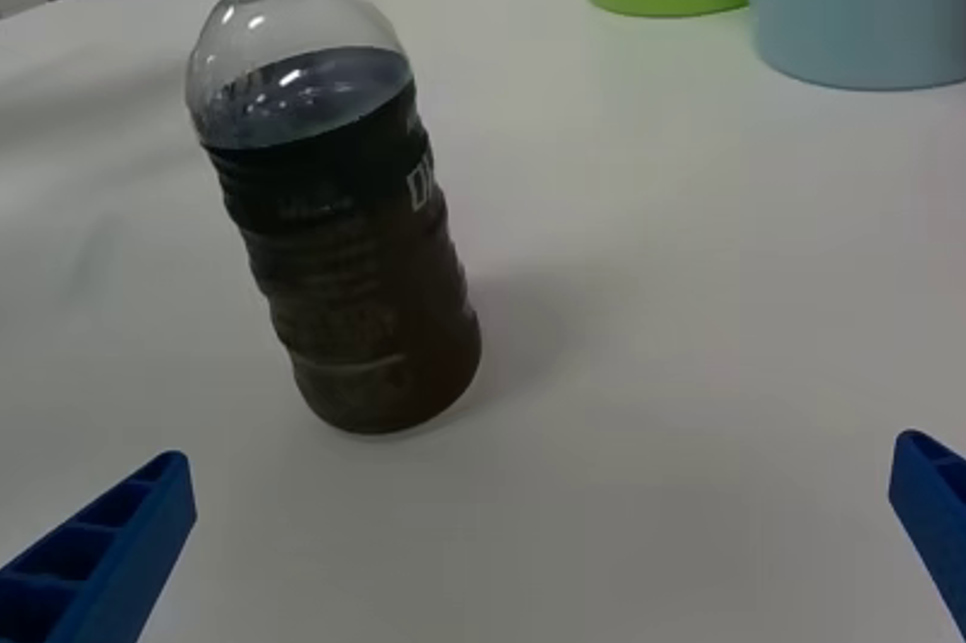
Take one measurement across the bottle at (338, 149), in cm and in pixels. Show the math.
Actual size ≈ 6.2 cm
Edge pixels: (226, 193), (418, 118)
Apparent size = √((418 − 226)² + (193 − 118)²) = 206 px
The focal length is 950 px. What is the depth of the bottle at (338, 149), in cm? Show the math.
Distance from the camera = focal length × actual size ÷ apparent size = 950 × 6.2 ÷ 206 = 28.6 cm
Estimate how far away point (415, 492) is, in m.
0.31
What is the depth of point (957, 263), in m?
0.36
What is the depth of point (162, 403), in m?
0.37
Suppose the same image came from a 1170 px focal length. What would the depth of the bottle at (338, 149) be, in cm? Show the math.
Distance from the camera = focal length × actual size ÷ apparent size = 1170 × 6.2 ÷ 206 = 35.2 cm
